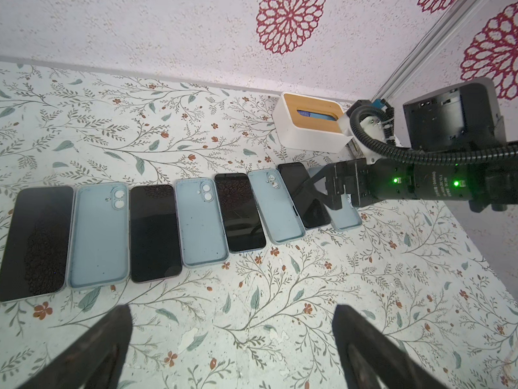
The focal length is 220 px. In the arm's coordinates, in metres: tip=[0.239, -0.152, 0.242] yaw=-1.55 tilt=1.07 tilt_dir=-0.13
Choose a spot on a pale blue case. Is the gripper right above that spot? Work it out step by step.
Pale blue case: at (284, 226)
Spot straight below the gripper: (188, 336)
Gap right in the picture ≈ 0.160 m
Gap up in the picture ≈ 0.167 m
Picture right, in the arm's axes = (cos(yaw), sin(yaw)) = (cos(-1.55), sin(-1.55)) = (0.021, -1.000)
Picture up, in the arm's axes = (-sin(yaw), cos(yaw)) = (1.000, 0.021)
Move = gap right × picture right + gap up × picture up = 0.160 × (0.021, -1.000) + 0.167 × (1.000, 0.021) = (0.170, -0.156) m
Target = tip + move = (0.239, -0.152) + (0.170, -0.156) = (0.409, -0.308) m
Distance to move = √(0.170² + (-0.156)²) = 0.231 m
Lined up (within 0.02 m)? 0.231 ≥ 0.02, so no
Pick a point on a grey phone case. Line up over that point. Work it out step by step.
Grey phone case: at (98, 252)
Spot straight below the gripper: (188, 336)
Gap right in the picture ≈ -0.136 m
Gap up in the picture ≈ 0.096 m
Picture right, in the arm's axes = (cos(yaw), sin(yaw)) = (cos(-1.55), sin(-1.55)) = (0.021, -1.000)
Picture up, in the arm's axes = (-sin(yaw), cos(yaw)) = (1.000, 0.021)
Move = gap right × picture right + gap up × picture up = -0.136 × (0.021, -1.000) + 0.096 × (1.000, 0.021) = (0.093, 0.138) m
Target = tip + move = (0.239, -0.152) + (0.093, 0.138) = (0.332, -0.014) m
Distance to move = √(0.093² + 0.138²) = 0.166 m
Lined up already (within 0.02 m)? 0.166 ≥ 0.02, so no
